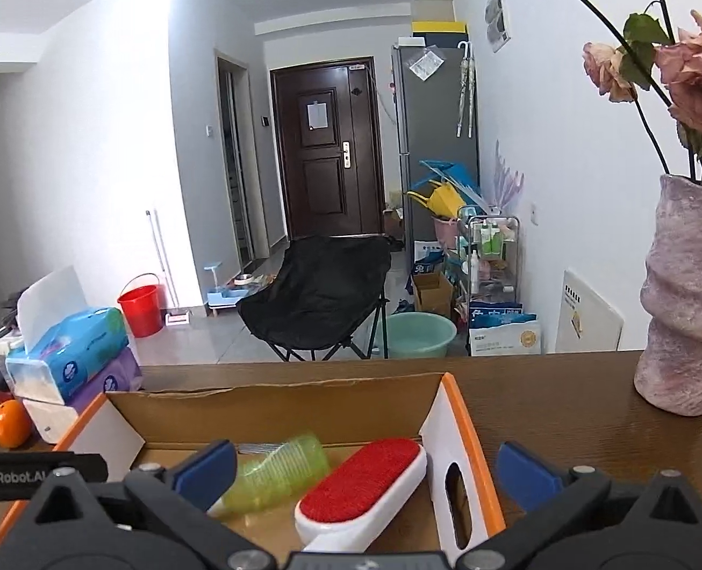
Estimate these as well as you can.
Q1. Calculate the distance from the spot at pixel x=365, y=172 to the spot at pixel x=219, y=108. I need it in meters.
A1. 1.93 metres

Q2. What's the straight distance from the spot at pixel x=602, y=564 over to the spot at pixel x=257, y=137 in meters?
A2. 4.40 metres

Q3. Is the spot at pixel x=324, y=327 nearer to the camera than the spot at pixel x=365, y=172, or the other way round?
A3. the spot at pixel x=324, y=327

